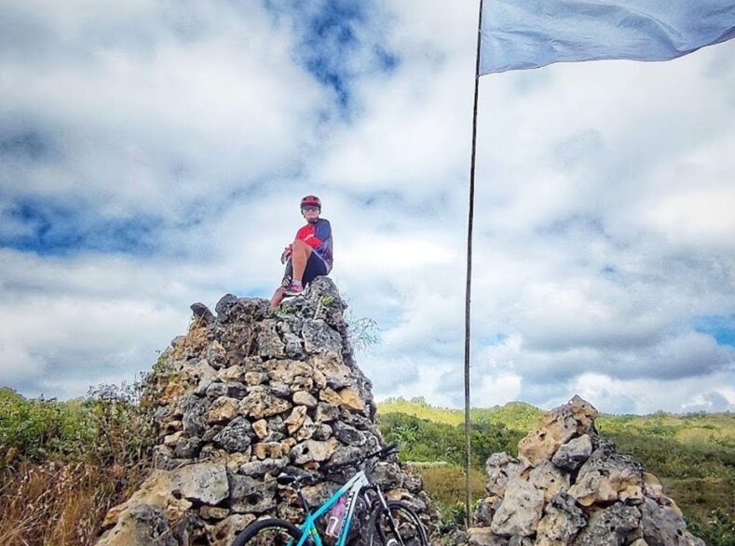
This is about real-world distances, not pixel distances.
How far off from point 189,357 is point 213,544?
3831 mm

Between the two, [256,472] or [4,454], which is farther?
[4,454]

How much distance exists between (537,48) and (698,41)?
2066mm

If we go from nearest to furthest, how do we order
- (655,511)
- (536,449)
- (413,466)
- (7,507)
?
(655,511)
(536,449)
(7,507)
(413,466)

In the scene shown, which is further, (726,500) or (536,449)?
(726,500)

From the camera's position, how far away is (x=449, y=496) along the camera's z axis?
12405 millimetres

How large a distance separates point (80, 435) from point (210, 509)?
360cm

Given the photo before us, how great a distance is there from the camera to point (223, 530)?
22.5 ft

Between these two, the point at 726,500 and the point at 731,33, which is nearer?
the point at 731,33

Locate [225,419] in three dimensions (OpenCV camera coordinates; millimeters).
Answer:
(-1899, 1986, 7818)

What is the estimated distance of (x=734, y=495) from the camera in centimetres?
1195

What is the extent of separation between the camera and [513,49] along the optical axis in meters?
7.99

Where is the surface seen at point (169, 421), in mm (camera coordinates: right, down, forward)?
(-2819, 2142, 8330)

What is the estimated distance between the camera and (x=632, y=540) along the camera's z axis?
423 cm

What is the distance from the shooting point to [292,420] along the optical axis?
25.9 feet

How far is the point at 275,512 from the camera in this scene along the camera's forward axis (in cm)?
717

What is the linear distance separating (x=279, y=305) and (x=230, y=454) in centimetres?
290

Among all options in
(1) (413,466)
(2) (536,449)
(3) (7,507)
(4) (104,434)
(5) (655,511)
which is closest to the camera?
(5) (655,511)

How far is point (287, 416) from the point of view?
803 centimetres

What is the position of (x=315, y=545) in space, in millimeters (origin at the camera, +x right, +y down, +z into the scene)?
(-573, 3041, 6313)

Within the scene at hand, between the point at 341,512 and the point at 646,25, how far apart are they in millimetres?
7428

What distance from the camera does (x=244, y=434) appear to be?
762cm

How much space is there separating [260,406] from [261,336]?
136 cm
